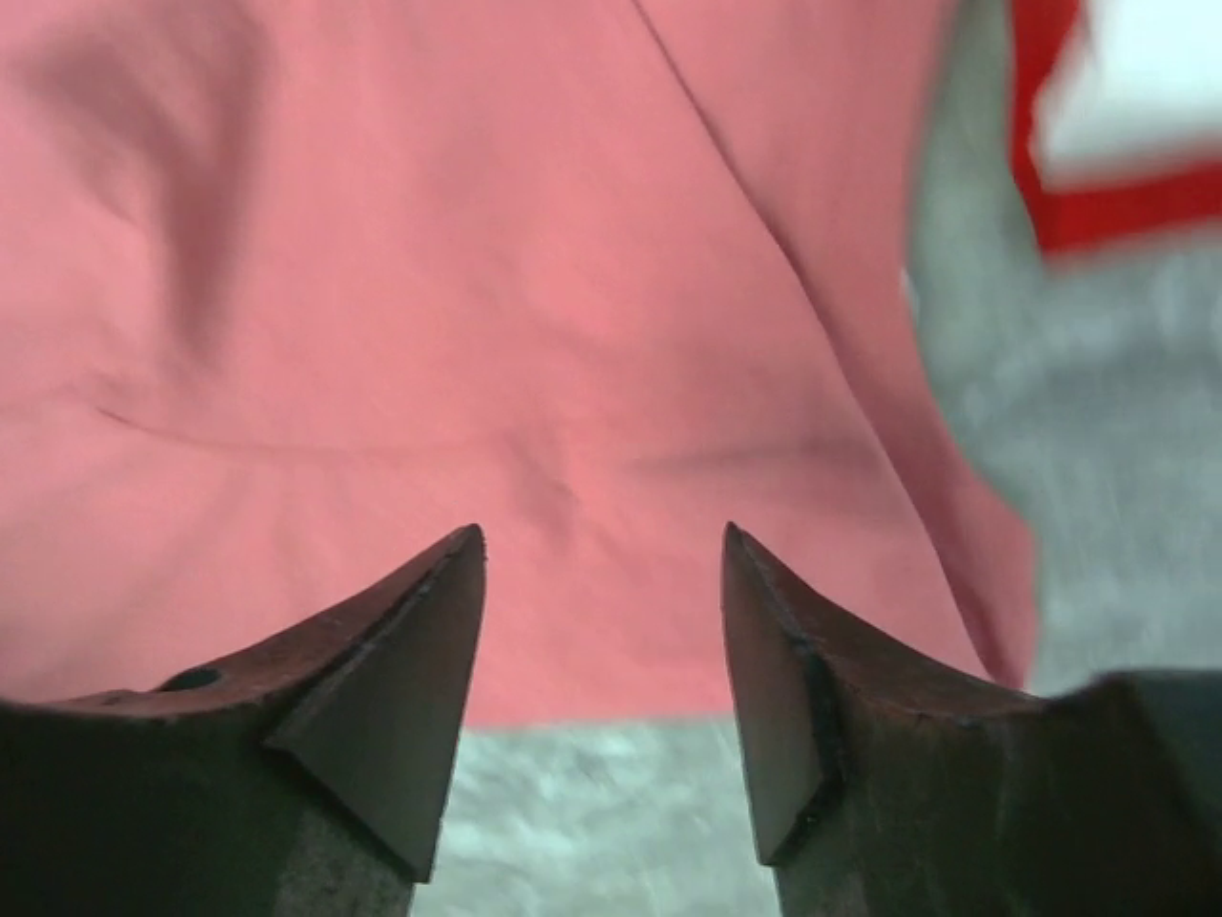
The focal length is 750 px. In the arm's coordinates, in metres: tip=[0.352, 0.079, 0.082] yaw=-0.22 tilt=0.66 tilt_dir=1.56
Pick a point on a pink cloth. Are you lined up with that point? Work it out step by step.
Pink cloth: pixel (371, 276)
Spot straight below the gripper: (652, 462)
Offset right in the picture: about -0.083 m
Offset up in the picture: about 0.054 m
Picture right, in the arm's axes = (cos(yaw), sin(yaw)) = (cos(-0.22), sin(-0.22)) = (0.976, -0.218)
Picture up, in the arm's axes = (-sin(yaw), cos(yaw)) = (0.218, 0.976)
Move = offset right * picture right + offset up * picture up = -0.083 * (0.976, -0.218) + 0.054 * (0.218, 0.976) = (-0.069, 0.071) m
New position = tip + move = (0.352, 0.079) + (-0.069, 0.071) = (0.283, 0.150) m
Distance to move = sqrt((-0.069)^2 + 0.071^2) = 0.099 m
Lined up (within 0.02 m)? 0.099 >= 0.02, so no
